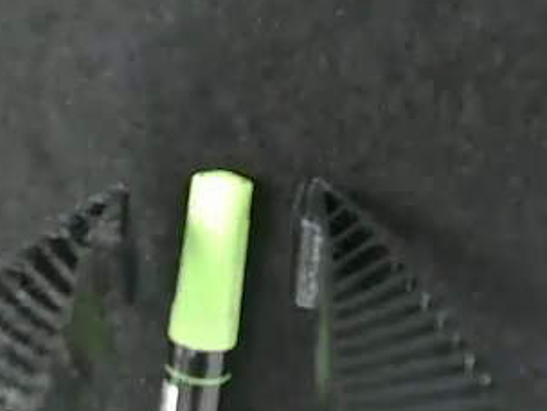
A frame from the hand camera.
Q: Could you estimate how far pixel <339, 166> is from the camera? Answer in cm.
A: Around 12.8 centimetres.
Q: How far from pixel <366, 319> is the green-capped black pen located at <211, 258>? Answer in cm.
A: Around 3.1 centimetres.
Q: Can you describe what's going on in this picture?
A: A pen or marker with a bright green cap and a dark barrel sits between two black, ribbed gripper fingers. Behind them is a plain, dark surface.
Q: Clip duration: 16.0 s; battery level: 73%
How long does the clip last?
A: The clip lasts 16.0 seconds.
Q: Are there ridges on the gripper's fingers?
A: Yes, both fingers have rows of ridges.
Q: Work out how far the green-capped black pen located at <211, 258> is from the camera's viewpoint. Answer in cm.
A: Around 12.7 centimetres.
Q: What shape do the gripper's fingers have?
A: Tapered, roughly triangular wedges
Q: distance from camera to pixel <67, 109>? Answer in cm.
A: Around 12.8 centimetres.
